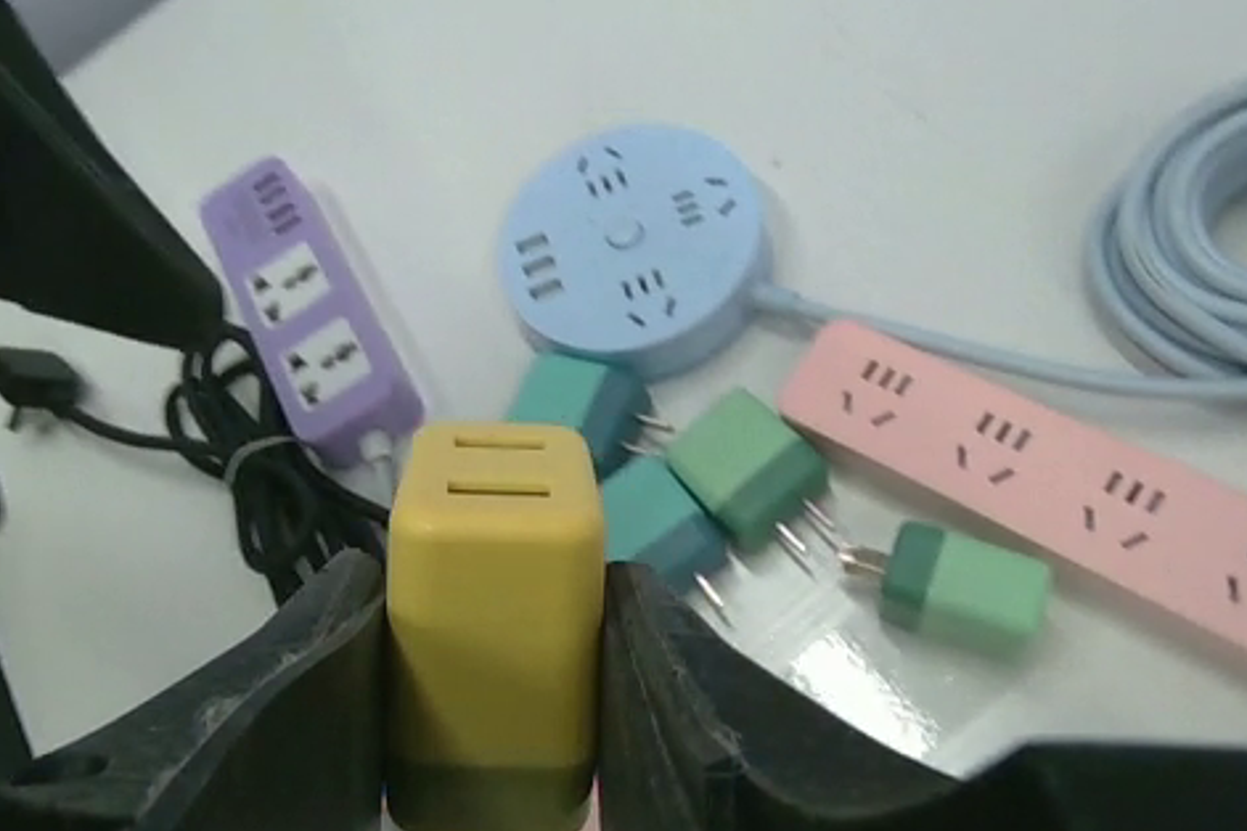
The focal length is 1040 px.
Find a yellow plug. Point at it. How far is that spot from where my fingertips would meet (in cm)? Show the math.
Where the fingertips would meet: at (494, 579), depth ≈ 14.9 cm
Yellow plug: at (499, 525), depth ≈ 11.9 cm
Ahead = object depth − fingertip depth = 11.9 − 14.9 = -3.0 cm
Right of the fingertips ≈ 0.1 cm
Down from the fingertips ≈ -1.0 cm
Distance = √(ahead² + right² + down²) = √((-3.0)² + 0.1² + (-1.0)²) = 3.2 cm
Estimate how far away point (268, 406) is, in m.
0.450
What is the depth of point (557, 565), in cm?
11.9
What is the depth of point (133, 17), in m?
0.672
